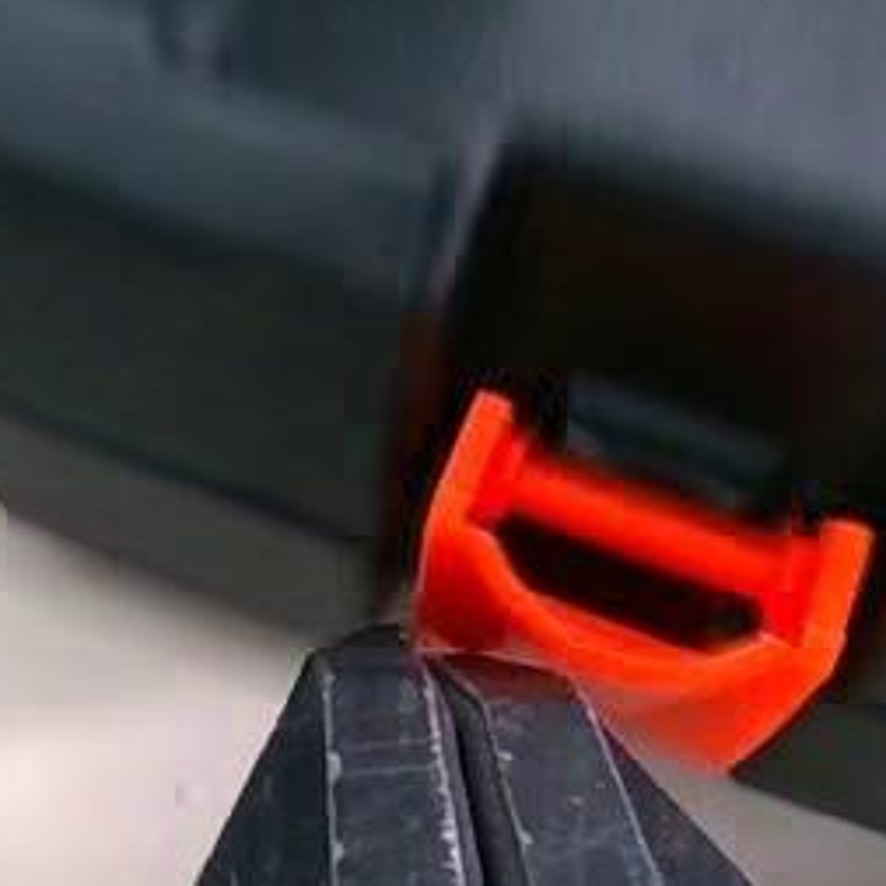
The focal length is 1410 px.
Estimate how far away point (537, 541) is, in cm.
9.5
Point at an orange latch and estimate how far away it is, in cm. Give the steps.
Pixel: (712, 702)
Opposite edges: (427, 515), (836, 662)
Size in the image = sqrt((836 - 427)^2 + (662 - 515)^2) = 435 px
Actual size: about 2.7 cm
Depth = focal length * actual size / size in the image = 1410 * 2.7 / 435 = 8.8 cm
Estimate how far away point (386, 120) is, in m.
0.095
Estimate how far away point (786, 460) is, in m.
0.090
